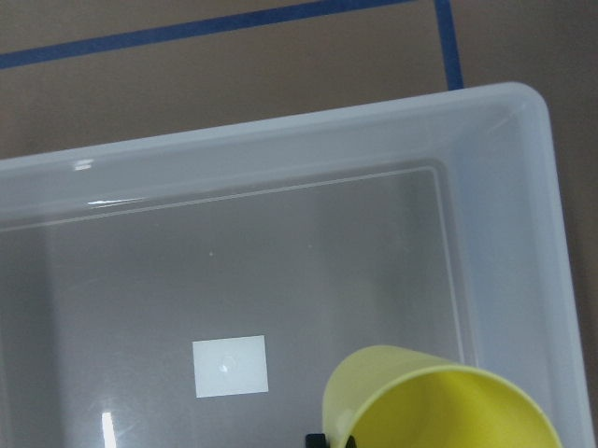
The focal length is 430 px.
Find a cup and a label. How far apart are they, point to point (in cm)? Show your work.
Cup: pixel (440, 407), depth ≈ 21.1 cm
Label: pixel (230, 367), depth ≈ 26.6 cm
Gap in the image plane ≈ 11.1 cm
Depth gap = 26.6 - 21.1 = 5.5 cm
Distance = √(gap in the image plane² + depth gap²) = √(11.1² + 5.5²) = 12.4 cm
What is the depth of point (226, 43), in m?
0.271
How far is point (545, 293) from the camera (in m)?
0.193
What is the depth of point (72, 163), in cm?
18.0
